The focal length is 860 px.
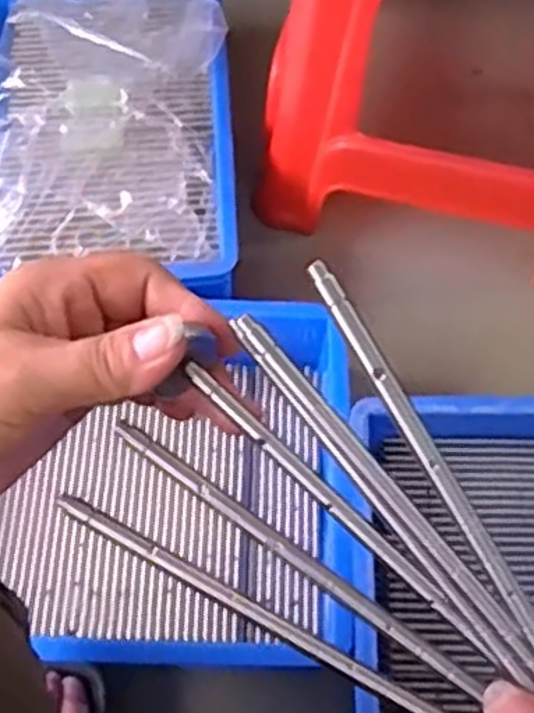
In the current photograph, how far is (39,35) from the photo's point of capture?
0.903m

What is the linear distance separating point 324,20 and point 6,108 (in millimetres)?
353

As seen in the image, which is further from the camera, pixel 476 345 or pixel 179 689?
pixel 476 345

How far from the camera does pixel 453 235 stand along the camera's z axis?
0.874 metres

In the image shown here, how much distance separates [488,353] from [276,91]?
1.169 feet

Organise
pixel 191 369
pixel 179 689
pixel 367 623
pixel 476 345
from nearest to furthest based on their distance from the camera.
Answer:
pixel 191 369
pixel 367 623
pixel 179 689
pixel 476 345

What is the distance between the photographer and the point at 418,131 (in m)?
0.992

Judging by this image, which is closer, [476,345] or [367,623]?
[367,623]

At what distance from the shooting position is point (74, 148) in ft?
2.698

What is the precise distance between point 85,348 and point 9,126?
61.6 cm

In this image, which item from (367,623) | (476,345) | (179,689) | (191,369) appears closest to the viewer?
(191,369)

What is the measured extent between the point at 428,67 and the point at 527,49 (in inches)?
4.61

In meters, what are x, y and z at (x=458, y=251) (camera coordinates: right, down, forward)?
(0.196, -0.109, 0.878)

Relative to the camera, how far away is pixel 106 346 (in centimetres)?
28.9

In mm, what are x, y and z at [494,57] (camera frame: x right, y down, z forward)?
(269, -355, 1004)

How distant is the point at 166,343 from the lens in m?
0.283

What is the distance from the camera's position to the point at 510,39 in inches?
39.64

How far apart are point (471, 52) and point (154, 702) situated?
30.98 inches

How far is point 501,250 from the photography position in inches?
34.53

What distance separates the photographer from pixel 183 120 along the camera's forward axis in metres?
0.851

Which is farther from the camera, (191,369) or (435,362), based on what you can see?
(435,362)

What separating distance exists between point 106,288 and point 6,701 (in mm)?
214

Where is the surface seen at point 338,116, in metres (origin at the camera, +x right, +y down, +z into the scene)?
(0.064, -0.219, 0.769)
